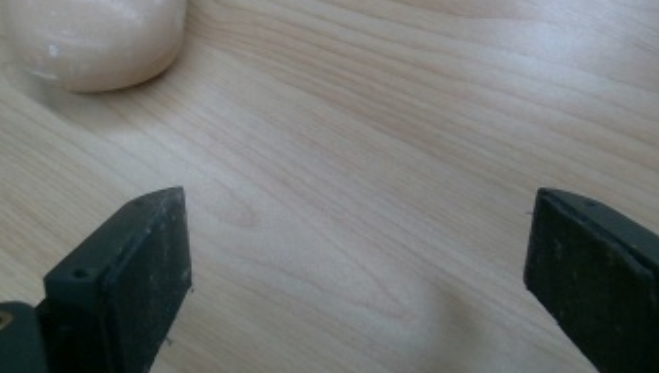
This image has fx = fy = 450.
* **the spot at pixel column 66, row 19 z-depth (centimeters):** 12.8
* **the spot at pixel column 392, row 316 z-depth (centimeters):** 12.0
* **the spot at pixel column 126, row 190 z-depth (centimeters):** 13.2
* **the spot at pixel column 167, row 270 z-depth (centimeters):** 8.5
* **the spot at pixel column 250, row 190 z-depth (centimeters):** 13.5
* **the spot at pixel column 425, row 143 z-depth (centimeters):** 14.6
